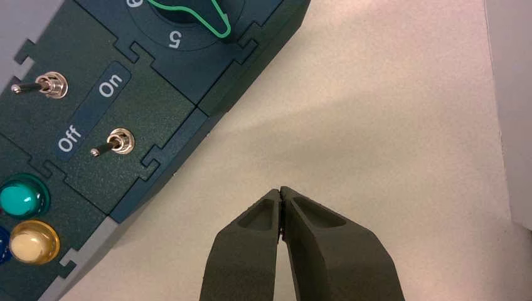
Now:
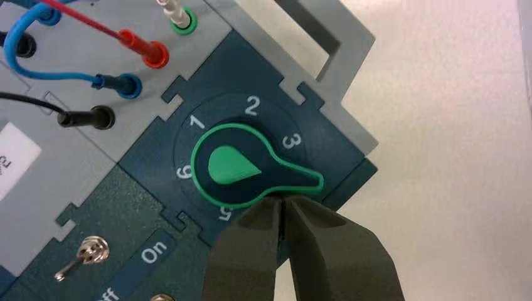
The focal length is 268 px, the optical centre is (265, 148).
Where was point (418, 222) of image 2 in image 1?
[377, 100]
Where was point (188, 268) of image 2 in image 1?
[143, 100]
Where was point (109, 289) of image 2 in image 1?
[71, 126]
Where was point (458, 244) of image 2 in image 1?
[416, 121]
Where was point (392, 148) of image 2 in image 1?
[349, 25]
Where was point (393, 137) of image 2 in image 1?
[350, 14]
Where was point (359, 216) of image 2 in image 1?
[321, 96]
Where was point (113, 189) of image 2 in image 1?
[67, 23]
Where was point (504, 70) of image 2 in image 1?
out of view
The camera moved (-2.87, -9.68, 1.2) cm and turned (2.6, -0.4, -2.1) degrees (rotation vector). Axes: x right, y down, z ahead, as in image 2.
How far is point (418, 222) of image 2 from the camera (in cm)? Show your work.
Same point in image 1: (377, 100)
Lens distortion: small
Corrected for the turn = (377, 100) rotated by (-2.6, 0.4, 2.1) degrees = (380, 116)
Shift in y = 116 - 222 = -106 px
Pixels from centre = 116 - 148 = -32 px
Depth = (focal length * move down - pixels from centre * move ahead) / shift = (268 * (-9.68) - (-32) * 1.2) / (-106) = (-2594.24 - (-38.4)) / (-106) = -2555.84 / (-106) = 24.1 cm
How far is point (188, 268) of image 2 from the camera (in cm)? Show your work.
Same point in image 1: (143, 100)
Lens distortion: small
Corrected for the turn = (143, 100) rotated by (-2.6, 0.4, 2.1) degrees = (148, 108)
Shift in y = 108 - 268 = -160 px
Pixels from centre = 108 - 148 = -40 px
Depth = (focal length * move down - pixels from centre * move ahead) / shift = (268 * (-9.68) - (-40) * 1.2) / (-160) = (-2594.24 - (-48)) / (-160) = -2546.24 / (-160) = 15.9 cm
